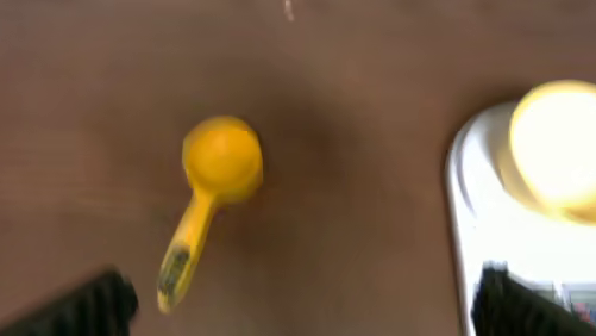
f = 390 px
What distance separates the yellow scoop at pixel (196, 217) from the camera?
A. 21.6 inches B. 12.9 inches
B

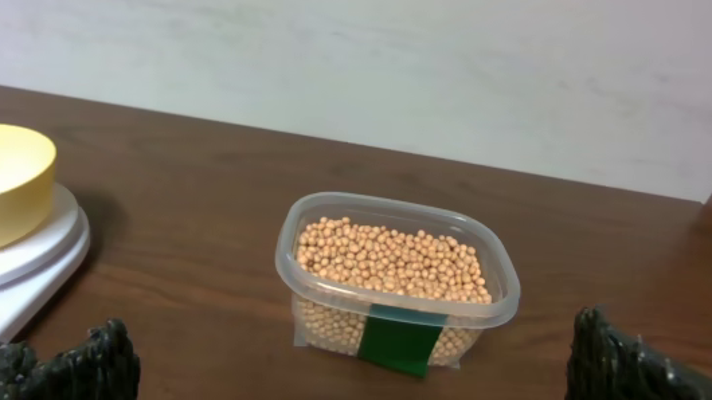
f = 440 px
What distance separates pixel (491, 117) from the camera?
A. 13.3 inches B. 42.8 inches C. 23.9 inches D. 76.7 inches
C

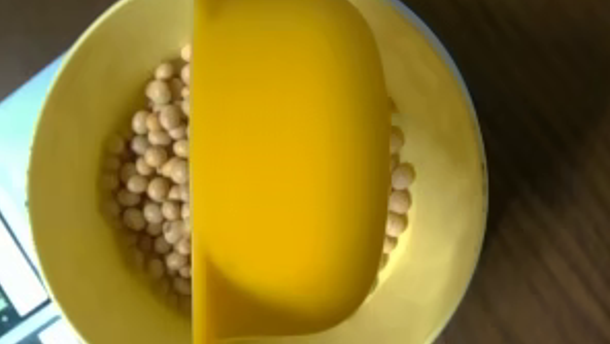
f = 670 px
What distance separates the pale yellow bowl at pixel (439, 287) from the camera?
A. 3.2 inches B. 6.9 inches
B

